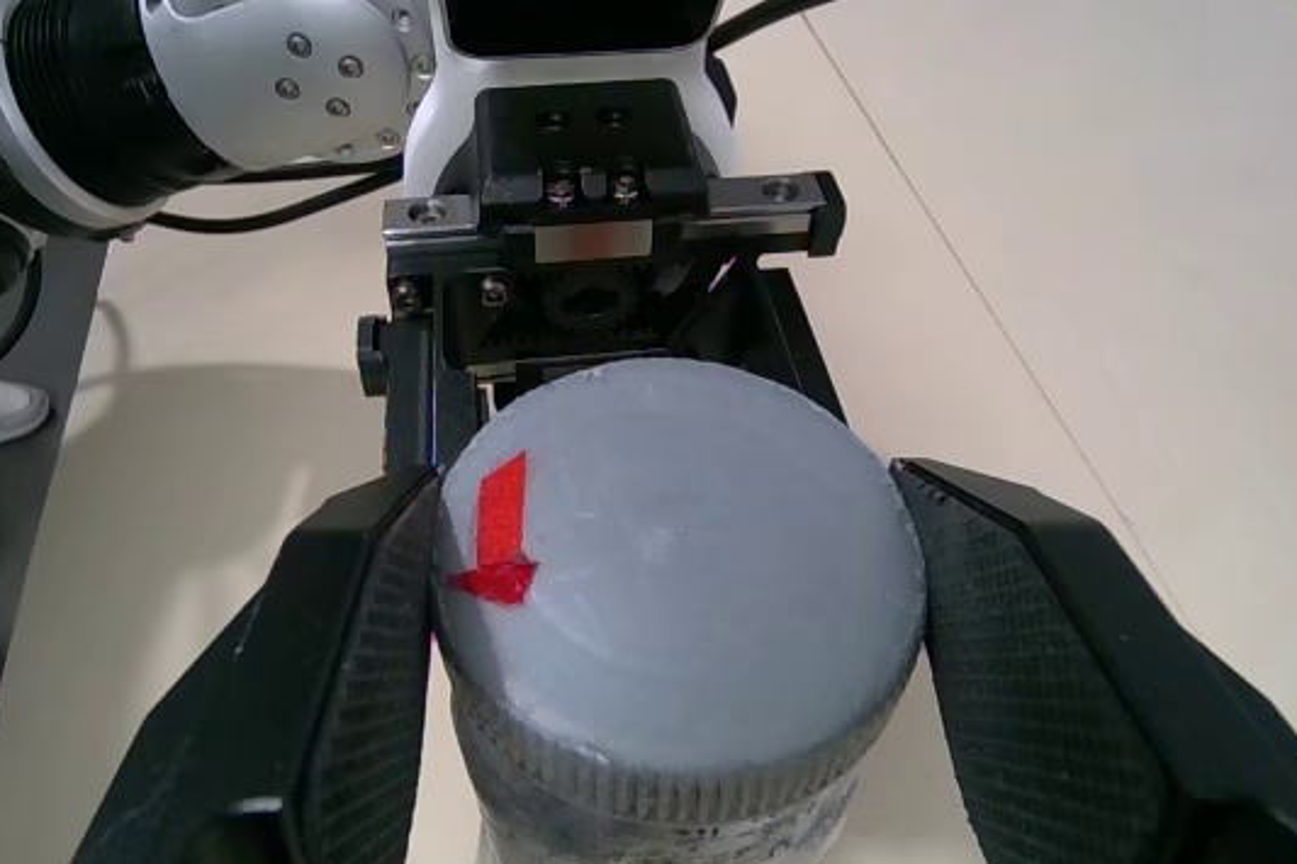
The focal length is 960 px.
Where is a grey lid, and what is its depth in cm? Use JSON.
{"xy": [714, 626], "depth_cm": 8.4}
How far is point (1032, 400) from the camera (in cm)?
39.1
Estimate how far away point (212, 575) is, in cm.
31.2
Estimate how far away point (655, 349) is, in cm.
16.6
